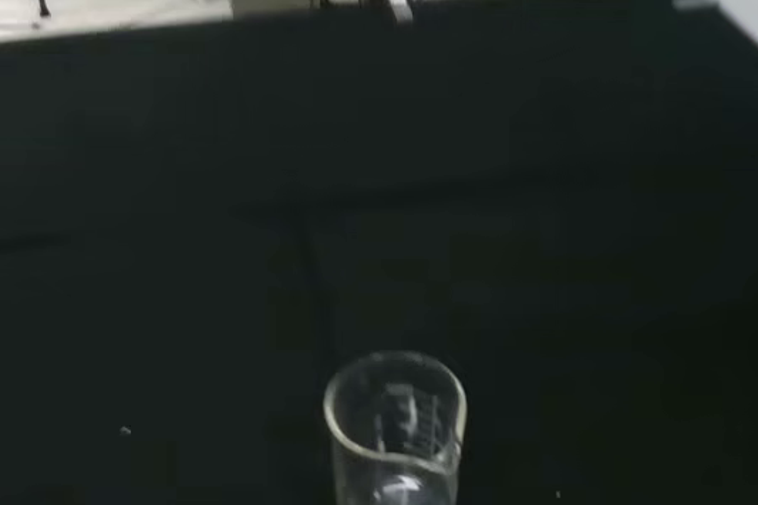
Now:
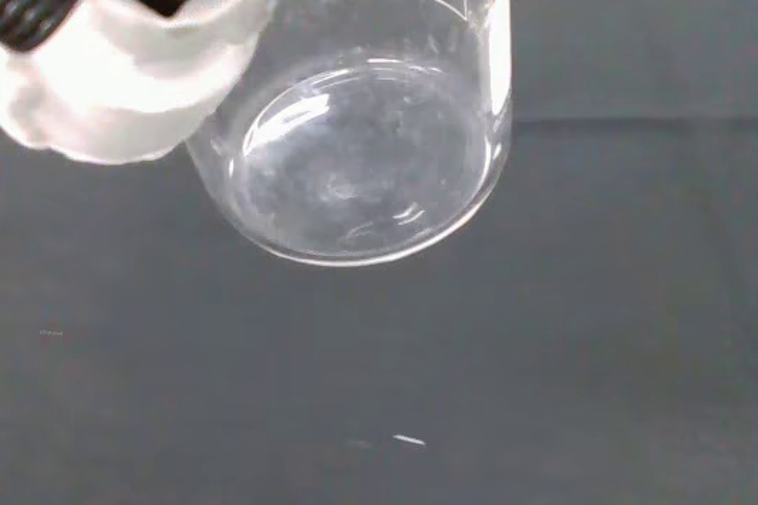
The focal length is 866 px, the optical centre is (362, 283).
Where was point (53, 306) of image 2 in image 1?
out of view
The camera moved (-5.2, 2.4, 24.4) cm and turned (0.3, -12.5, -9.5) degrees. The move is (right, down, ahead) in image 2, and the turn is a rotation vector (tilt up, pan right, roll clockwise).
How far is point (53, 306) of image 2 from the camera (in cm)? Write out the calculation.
Same point in image 1: out of view, so can't triangulate
Depth by eye: about 36.1 cm
